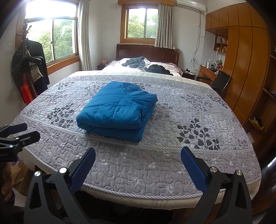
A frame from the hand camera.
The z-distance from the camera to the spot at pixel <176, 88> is 69 cm.
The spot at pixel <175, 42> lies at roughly 240 cm from the camera.
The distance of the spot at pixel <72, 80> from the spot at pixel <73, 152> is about 76 cm.
